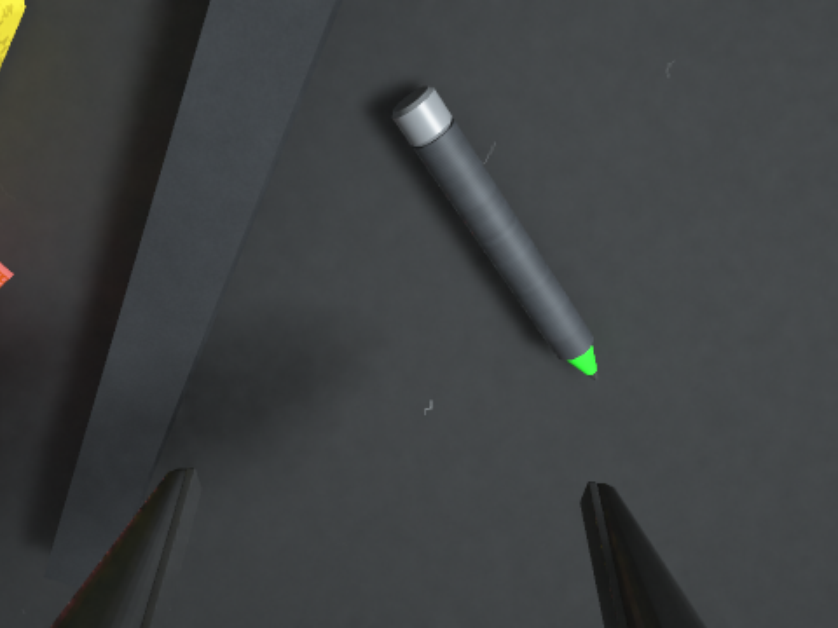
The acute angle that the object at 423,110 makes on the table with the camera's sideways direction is 56 deg.
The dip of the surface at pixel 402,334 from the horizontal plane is 0 deg.
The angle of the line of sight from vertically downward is 35 deg.
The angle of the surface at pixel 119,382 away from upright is 90 deg.
